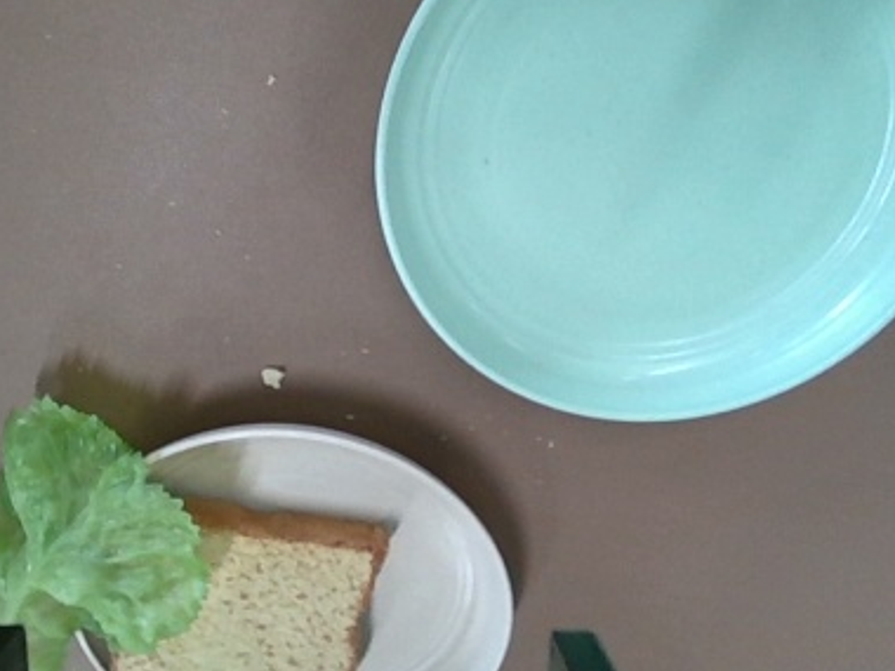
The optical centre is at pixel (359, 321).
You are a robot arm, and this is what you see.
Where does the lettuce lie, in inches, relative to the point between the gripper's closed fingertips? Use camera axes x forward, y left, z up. [8.0, 3.9, -1.2]
